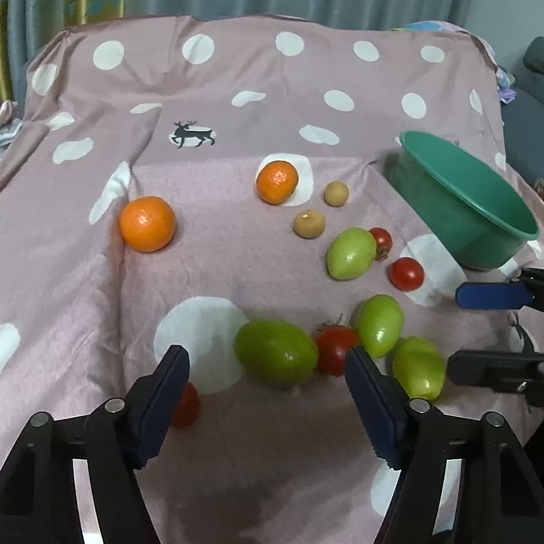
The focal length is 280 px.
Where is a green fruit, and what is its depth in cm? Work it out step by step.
Pixel: (275, 351)
Endpoints: (236, 334), (314, 369)
Size in pixels = sqrt((314 - 236)**2 + (369 - 334)**2) = 85 px
Actual size ~ 4.8 cm
Distance from the camera = focal length * actual size / size in pixels = 280 * 4.8 / 85 = 15.8 cm
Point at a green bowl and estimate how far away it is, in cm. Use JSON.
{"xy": [478, 215], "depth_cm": 19.2}
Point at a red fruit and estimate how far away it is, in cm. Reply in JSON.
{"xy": [405, 271], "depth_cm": 21.3}
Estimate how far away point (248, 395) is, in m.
0.158
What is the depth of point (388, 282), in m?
0.227
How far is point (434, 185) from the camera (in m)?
0.215
